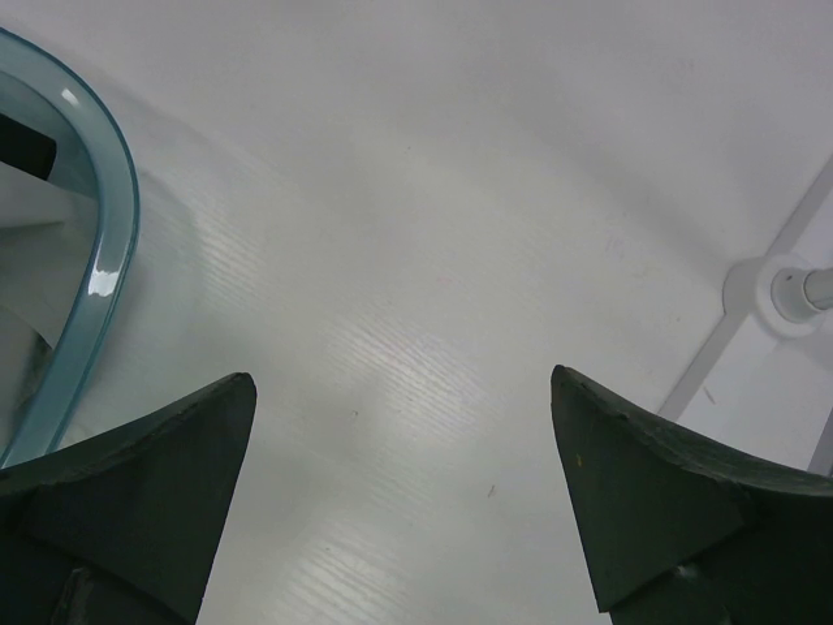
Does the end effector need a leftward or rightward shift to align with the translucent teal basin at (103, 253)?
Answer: Left.
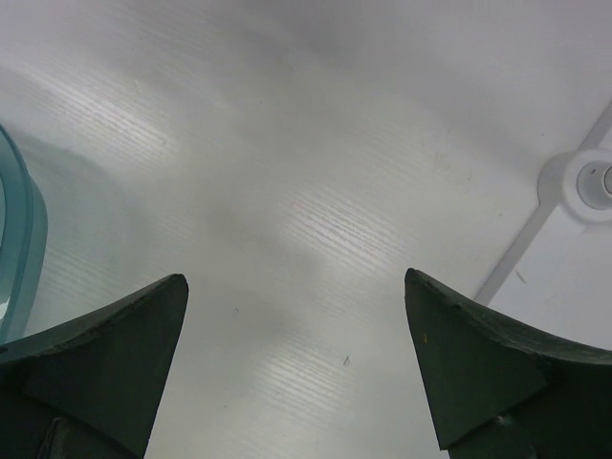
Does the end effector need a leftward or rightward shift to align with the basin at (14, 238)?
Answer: Left.
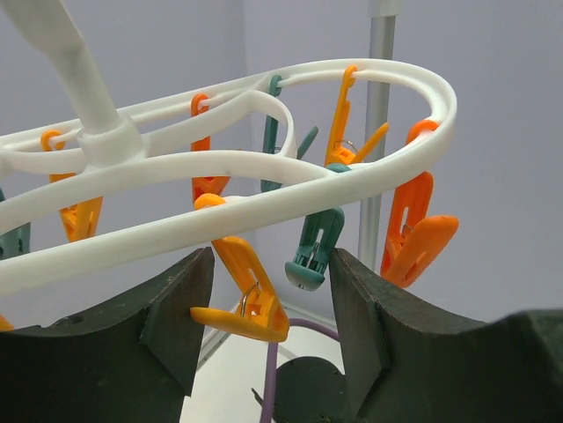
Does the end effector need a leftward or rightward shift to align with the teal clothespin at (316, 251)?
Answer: Right.
